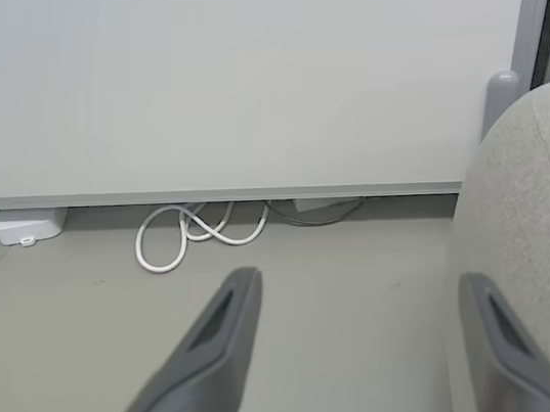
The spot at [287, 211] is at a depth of 82.2 cm.
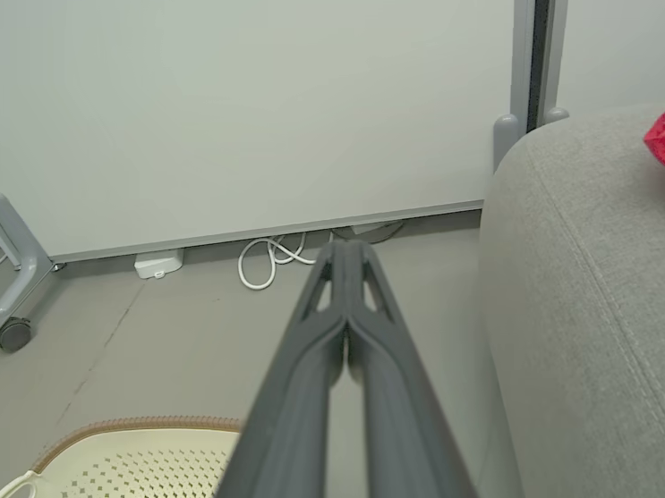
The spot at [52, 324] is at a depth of 88.3 cm.
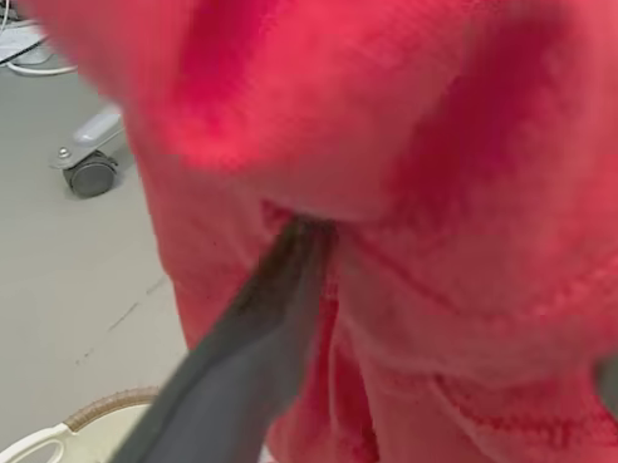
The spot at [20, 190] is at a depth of 94.4 cm.
